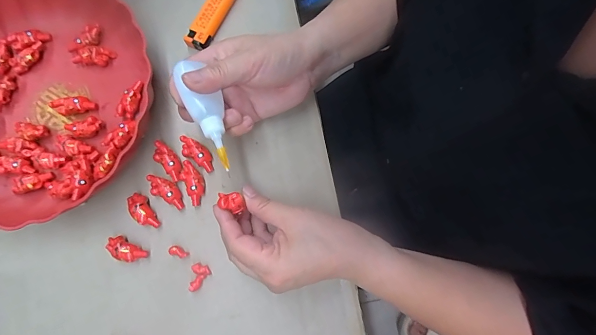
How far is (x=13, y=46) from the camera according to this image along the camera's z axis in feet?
1.168

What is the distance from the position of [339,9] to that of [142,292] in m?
0.324

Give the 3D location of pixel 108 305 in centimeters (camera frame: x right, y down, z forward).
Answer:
(-17.6, 12.8, 31.2)

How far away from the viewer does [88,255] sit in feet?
1.065

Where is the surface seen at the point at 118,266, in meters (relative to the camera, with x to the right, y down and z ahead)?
(-0.171, 0.094, 0.319)

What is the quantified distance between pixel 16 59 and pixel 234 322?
1.146 feet

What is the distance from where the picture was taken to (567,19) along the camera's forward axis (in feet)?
0.547

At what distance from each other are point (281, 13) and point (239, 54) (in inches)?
5.28

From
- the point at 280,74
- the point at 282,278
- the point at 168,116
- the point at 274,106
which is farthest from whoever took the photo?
the point at 168,116

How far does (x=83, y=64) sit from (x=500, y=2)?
37.8 centimetres

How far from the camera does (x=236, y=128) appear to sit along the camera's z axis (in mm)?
279

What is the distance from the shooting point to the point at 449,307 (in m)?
0.273

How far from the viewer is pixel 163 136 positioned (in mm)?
342

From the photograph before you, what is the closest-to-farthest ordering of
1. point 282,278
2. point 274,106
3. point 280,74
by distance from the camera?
point 282,278, point 280,74, point 274,106

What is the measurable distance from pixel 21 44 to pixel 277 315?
1.261 feet

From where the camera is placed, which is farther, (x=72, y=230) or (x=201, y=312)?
(x=72, y=230)

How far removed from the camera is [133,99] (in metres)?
0.332

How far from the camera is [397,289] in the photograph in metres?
0.268

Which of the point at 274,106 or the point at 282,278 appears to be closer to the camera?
the point at 282,278

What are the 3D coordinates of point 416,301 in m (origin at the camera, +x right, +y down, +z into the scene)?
(0.095, 0.108, 0.271)

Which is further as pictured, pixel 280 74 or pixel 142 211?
pixel 142 211

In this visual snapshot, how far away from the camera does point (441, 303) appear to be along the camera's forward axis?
0.273 metres

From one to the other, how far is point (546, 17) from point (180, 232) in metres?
0.312
